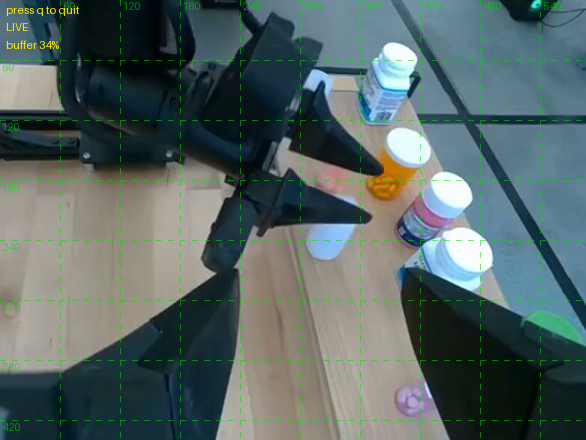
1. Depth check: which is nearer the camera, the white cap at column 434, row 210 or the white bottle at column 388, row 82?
The white cap.
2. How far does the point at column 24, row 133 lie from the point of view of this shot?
51.0 centimetres.
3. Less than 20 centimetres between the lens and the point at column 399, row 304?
No.
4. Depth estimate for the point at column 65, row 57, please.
22.0 centimetres.
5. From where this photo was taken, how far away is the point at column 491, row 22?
270.0 centimetres.
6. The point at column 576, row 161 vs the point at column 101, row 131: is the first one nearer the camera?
No.
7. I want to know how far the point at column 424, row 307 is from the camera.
9.2 centimetres.
